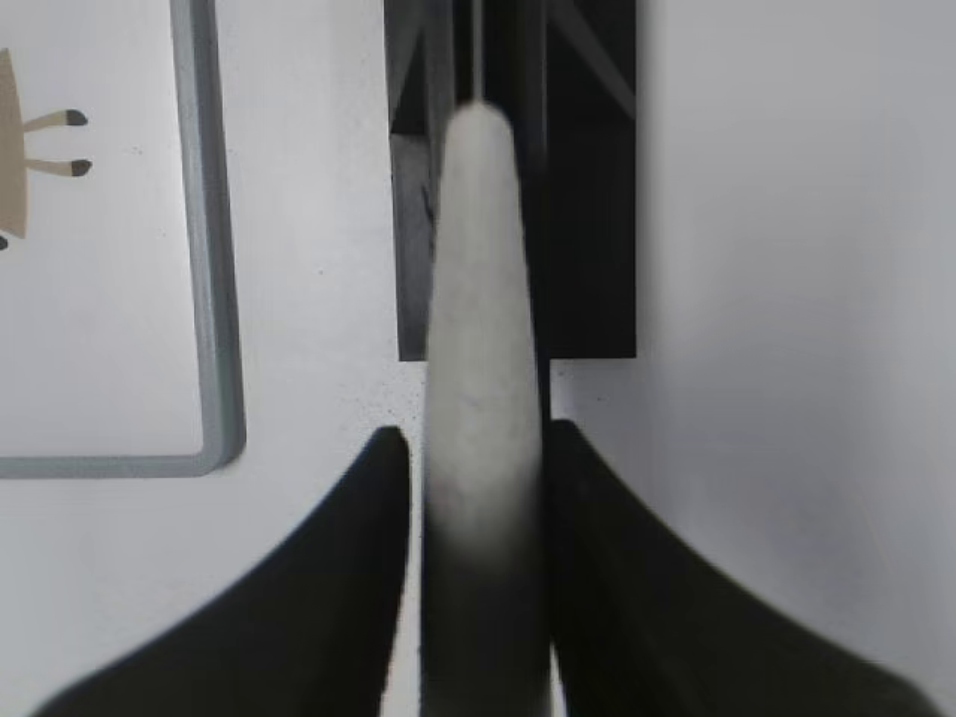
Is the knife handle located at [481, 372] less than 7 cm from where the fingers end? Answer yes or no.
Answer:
Yes
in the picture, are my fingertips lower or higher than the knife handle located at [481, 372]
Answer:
Lower
